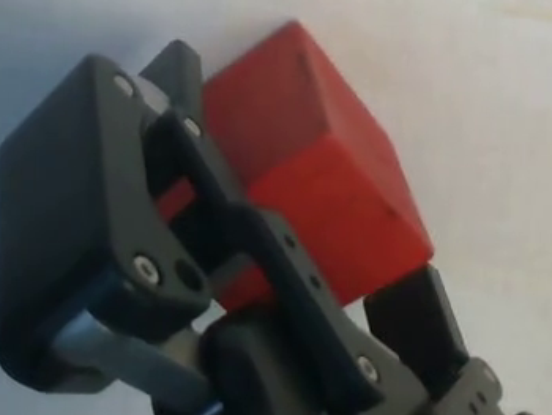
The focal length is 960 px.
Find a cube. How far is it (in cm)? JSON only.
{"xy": [322, 175], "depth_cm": 20.6}
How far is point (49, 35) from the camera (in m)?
0.243
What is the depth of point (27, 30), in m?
0.242
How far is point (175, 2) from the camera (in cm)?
23.7
